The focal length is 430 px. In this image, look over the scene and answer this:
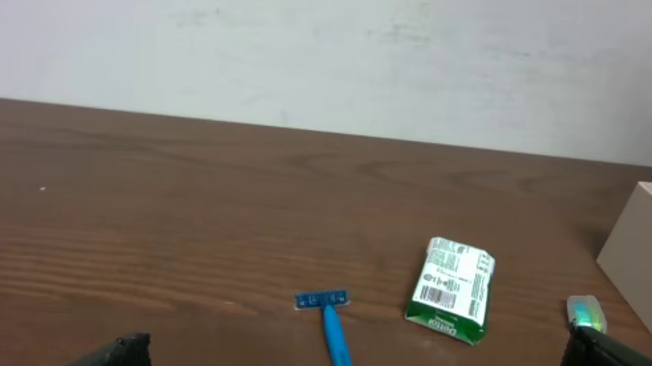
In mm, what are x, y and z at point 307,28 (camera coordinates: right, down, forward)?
(-23, -197, 559)

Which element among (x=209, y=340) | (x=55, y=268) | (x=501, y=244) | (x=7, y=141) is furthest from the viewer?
(x=7, y=141)

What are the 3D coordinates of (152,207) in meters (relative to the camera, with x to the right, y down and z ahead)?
(-0.169, 0.024, 0.429)

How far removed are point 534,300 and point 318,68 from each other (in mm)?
390

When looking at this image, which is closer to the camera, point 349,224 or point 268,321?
point 268,321

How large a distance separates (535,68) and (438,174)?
0.201 metres

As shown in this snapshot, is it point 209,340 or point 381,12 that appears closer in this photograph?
point 209,340

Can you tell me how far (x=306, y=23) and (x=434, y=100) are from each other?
0.658 feet

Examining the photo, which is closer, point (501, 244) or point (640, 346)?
point (640, 346)

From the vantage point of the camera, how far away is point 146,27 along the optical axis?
56.8 cm

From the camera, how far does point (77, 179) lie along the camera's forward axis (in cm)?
46.2

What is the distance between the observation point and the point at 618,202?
1.702 ft

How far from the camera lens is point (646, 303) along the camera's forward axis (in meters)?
0.336

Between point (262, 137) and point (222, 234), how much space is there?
0.714ft

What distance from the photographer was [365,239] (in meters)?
0.410

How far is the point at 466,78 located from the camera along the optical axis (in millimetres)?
579

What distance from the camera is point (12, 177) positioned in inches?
17.97

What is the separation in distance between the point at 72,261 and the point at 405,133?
17.27 inches

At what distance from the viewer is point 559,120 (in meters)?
0.601

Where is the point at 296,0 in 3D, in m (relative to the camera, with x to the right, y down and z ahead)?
(-0.035, -0.225, 0.543)

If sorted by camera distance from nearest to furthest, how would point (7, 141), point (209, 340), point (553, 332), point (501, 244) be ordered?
point (209, 340), point (553, 332), point (501, 244), point (7, 141)

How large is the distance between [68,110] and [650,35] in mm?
780

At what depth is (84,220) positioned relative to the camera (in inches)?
15.83
